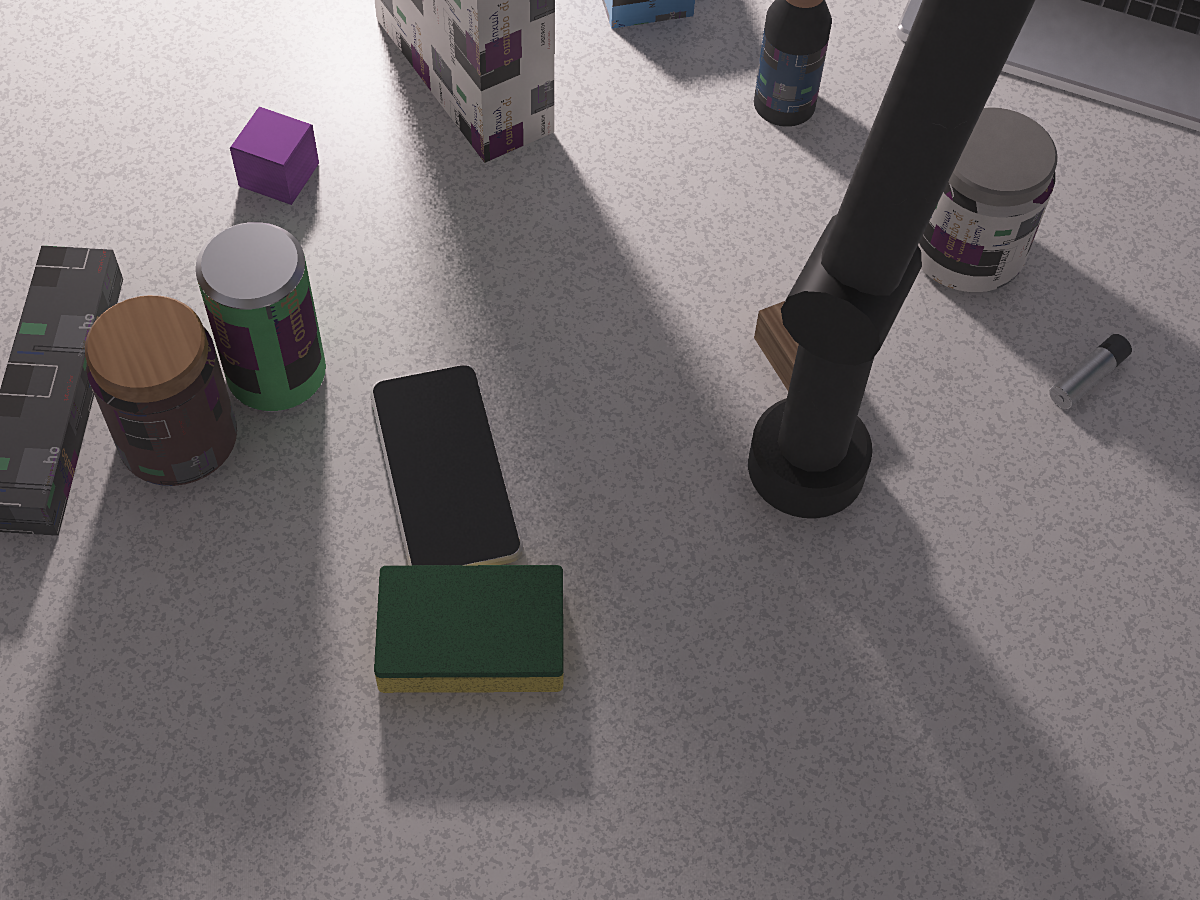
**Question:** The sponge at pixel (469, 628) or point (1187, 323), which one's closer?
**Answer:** The sponge at pixel (469, 628).

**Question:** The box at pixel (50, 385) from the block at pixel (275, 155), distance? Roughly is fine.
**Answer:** 0.23 m.

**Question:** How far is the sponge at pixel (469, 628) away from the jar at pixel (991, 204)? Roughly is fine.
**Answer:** 0.43 m.

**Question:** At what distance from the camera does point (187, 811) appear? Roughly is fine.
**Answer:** 0.98 m.

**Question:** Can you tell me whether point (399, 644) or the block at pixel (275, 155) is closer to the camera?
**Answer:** Point (399, 644).

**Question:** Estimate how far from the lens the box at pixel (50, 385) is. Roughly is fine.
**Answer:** 1.08 m.

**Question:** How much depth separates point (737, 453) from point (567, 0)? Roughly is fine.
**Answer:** 0.21 m.

